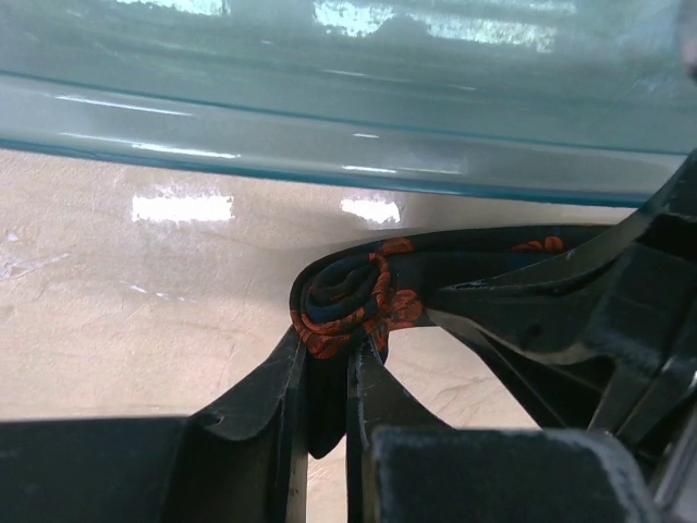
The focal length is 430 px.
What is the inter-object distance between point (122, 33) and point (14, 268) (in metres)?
0.102

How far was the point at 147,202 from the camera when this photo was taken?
6.47 inches

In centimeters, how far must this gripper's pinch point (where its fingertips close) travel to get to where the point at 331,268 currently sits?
2.3

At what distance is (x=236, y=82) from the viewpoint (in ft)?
0.498

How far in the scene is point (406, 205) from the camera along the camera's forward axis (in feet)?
0.588

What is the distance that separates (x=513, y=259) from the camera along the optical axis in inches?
7.23

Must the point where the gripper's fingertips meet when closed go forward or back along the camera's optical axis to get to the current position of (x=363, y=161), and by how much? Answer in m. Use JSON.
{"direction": "forward", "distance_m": 0.021}

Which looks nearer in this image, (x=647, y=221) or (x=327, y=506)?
(x=647, y=221)

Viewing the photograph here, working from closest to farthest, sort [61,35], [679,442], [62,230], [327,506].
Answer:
[679,442]
[61,35]
[62,230]
[327,506]

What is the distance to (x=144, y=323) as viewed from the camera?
18.5 centimetres

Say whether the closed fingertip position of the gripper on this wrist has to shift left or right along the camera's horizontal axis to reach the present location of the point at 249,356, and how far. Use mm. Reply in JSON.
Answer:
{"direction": "left", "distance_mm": 41}

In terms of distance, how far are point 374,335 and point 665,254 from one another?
77 mm

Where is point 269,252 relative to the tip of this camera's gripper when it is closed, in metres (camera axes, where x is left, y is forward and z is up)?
(0.028, 0.031, 0.030)

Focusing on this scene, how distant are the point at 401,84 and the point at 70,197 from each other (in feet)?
0.436

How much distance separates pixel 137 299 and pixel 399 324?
0.371 ft

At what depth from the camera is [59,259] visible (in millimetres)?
168

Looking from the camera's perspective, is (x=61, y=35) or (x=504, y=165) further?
(x=504, y=165)

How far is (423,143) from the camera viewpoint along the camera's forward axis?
170 mm

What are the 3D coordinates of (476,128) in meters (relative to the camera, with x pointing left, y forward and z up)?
(-0.049, 0.171, 0.055)

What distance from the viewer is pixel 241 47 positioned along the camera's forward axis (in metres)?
0.148

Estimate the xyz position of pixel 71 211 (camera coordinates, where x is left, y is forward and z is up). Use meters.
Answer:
(0.110, 0.162, 0.020)

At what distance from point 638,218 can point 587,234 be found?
10.3cm

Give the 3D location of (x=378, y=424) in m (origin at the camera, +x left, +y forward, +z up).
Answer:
(-0.004, 0.069, -0.026)

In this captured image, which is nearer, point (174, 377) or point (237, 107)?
point (237, 107)

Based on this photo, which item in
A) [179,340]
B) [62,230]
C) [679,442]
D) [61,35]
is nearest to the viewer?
[679,442]

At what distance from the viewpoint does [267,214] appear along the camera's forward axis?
17.3 centimetres

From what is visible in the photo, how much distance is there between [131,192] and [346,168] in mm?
84
